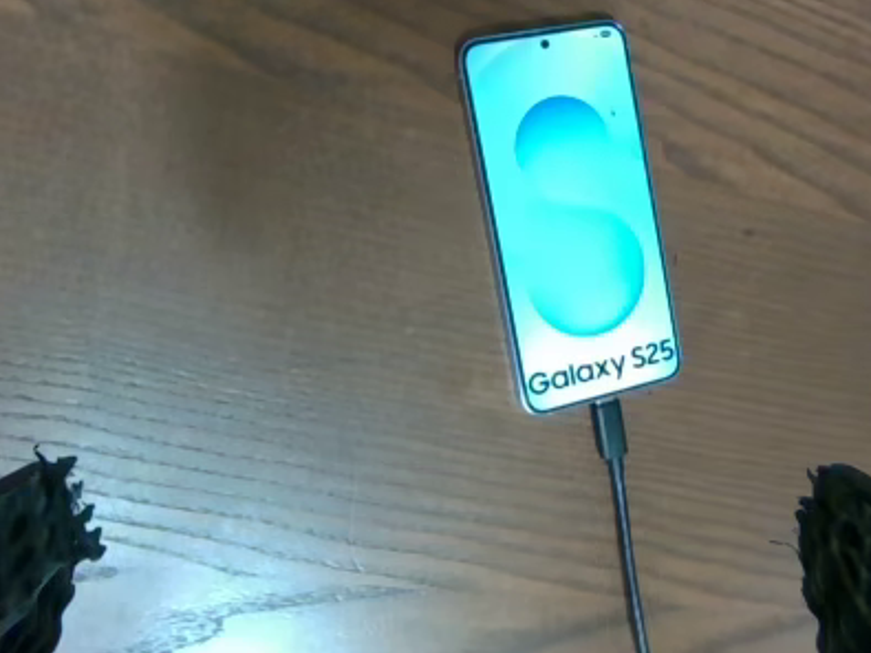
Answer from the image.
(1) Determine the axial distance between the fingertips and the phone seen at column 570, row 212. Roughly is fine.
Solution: 7 inches.
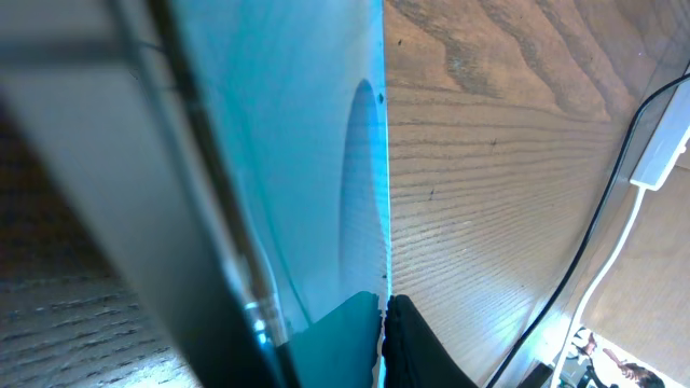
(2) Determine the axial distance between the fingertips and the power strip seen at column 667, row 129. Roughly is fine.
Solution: 11 inches.
